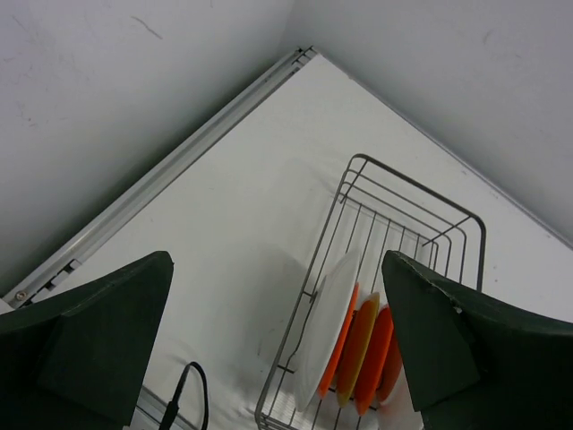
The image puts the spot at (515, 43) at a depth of 61 centimeters.
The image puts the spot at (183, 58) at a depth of 55 centimeters.
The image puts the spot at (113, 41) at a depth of 41 centimeters.
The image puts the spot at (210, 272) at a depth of 51 centimeters.
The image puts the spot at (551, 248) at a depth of 72 centimeters.
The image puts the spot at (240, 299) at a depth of 50 centimeters.
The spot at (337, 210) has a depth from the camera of 61 centimeters.
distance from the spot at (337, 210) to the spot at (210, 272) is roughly 24 centimeters
